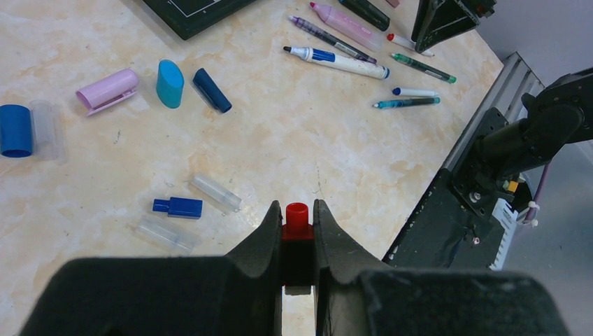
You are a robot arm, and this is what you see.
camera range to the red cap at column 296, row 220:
11.9 cm
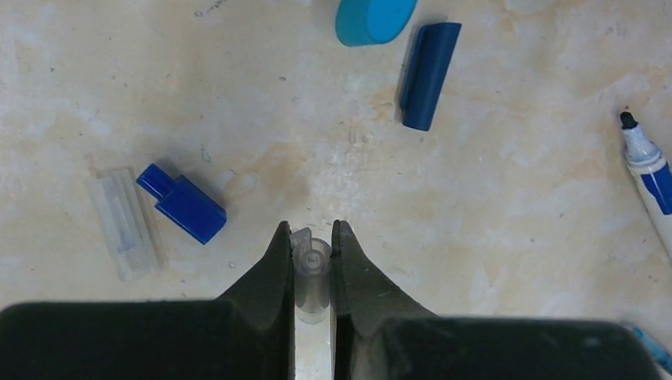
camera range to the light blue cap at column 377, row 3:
12.7 cm
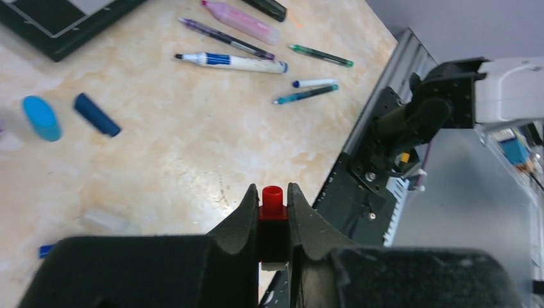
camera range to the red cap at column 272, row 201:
11.9 cm
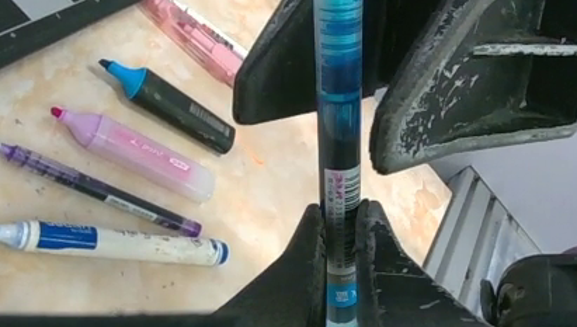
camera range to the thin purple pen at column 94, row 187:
33.5 cm
